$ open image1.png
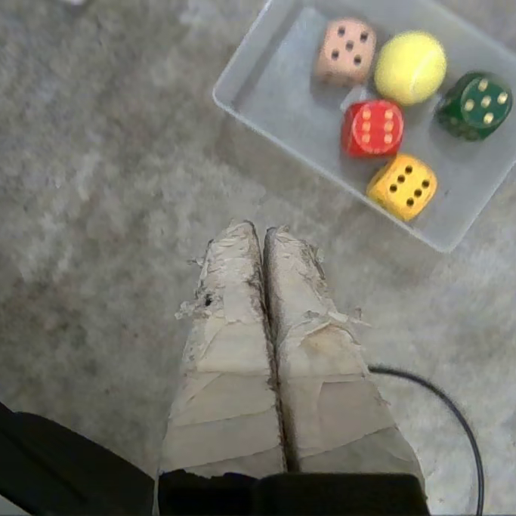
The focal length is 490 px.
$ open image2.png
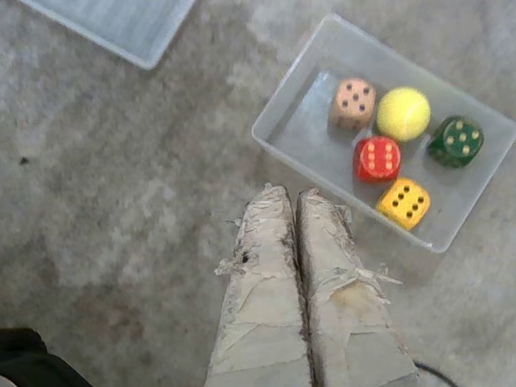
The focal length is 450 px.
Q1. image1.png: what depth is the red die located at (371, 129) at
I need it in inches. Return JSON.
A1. {"estimate_in": 17.7}

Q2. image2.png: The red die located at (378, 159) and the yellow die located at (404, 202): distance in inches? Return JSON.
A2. {"estimate_in": 2.3}

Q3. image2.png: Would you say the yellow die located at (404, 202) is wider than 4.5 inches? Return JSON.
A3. {"estimate": false}

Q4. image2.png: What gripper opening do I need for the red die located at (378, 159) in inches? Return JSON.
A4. {"estimate_in": 2.2}

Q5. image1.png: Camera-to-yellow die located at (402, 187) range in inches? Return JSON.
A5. {"estimate_in": 17.8}

